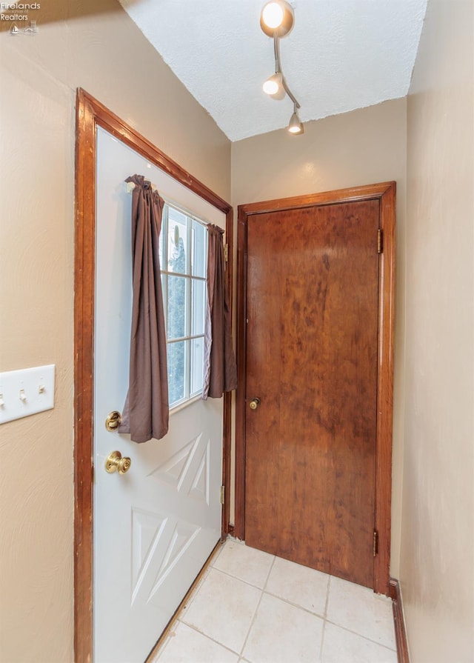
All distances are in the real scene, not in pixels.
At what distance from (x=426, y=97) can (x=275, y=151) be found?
846mm

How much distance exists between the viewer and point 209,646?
1228 mm

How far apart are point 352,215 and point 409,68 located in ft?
2.01

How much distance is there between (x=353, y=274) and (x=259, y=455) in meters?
1.19

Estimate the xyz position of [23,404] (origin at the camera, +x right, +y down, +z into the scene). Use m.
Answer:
(-0.54, 0.18, 0.72)

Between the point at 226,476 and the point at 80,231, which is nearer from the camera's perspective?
the point at 80,231

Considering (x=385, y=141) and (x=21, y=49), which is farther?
(x=385, y=141)

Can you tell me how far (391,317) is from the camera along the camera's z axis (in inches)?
56.1

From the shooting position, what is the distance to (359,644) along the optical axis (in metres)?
1.25

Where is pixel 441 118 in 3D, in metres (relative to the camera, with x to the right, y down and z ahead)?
(0.58, -0.61, 0.82)

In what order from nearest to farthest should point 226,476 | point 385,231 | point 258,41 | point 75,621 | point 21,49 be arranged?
1. point 21,49
2. point 75,621
3. point 258,41
4. point 385,231
5. point 226,476

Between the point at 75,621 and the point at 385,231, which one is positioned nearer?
the point at 75,621

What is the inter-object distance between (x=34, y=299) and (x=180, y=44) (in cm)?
117

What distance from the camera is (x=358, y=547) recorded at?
1531 mm

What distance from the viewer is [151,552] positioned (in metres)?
1.18

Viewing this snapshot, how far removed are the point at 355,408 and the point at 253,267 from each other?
0.98m

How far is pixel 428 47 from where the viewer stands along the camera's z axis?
99cm

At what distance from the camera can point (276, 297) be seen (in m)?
1.67

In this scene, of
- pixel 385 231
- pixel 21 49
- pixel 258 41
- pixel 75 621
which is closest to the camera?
pixel 21 49

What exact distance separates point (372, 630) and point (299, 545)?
45 cm

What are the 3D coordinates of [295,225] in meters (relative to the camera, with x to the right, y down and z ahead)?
(0.33, -0.60, 1.63)

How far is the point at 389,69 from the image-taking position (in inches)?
49.5

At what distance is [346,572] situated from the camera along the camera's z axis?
5.11 feet
